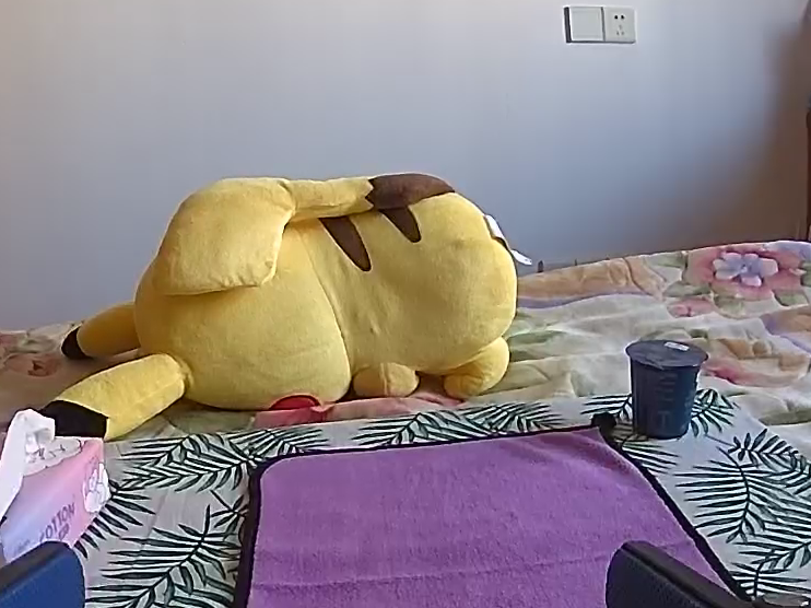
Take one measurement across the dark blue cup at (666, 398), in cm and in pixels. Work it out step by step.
Real span ≈ 8.0 cm
Opposite edges: (666, 340), (666, 439)
Span in the image = 439 − 340 = 99 px
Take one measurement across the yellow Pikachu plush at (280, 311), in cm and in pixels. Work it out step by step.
Real span ≈ 21.5 cm
Opposite edges: (265, 178), (290, 396)
Span in the image = √((290 − 265)² + (396 − 178)²) = 219 px
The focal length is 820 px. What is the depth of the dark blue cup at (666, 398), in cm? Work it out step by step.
Depth = focal length × real span ÷ span in the image = 820 × 8.0 ÷ 99 = 66.3 cm
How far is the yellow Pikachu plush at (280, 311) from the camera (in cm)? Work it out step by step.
Depth = focal length × real span ÷ span in the image = 820 × 21.5 ÷ 219 = 80.5 cm
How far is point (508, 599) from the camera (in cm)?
43.7
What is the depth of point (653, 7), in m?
1.678
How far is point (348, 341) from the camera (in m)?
0.791
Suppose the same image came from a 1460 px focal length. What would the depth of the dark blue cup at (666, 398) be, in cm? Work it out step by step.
Depth = focal length × real span ÷ span in the image = 1460 × 8.0 ÷ 99 = 118.0 cm
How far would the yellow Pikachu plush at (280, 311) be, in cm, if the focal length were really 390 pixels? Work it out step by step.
Depth = focal length × real span ÷ span in the image = 390 × 21.5 ÷ 219 = 38.3 cm
